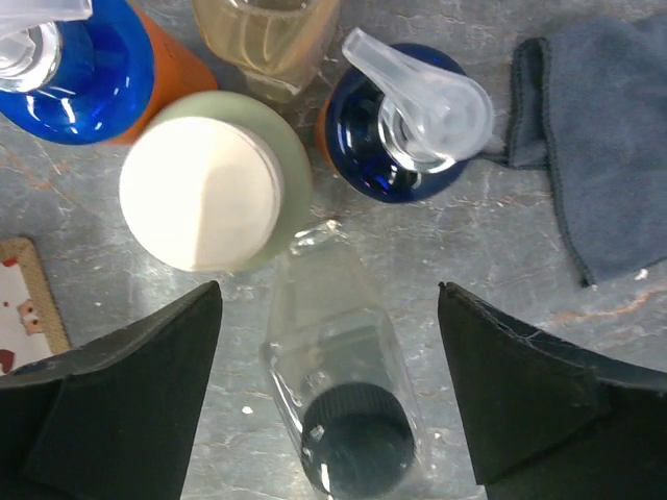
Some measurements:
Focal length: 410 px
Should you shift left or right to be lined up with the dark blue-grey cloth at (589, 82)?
Right
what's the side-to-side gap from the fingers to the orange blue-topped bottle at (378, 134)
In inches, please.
0.6 inches to the right
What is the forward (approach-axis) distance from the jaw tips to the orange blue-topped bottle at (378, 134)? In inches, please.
About 0.9 inches
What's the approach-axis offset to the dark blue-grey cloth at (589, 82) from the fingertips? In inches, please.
About 6.7 inches
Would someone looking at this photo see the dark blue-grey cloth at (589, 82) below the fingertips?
No
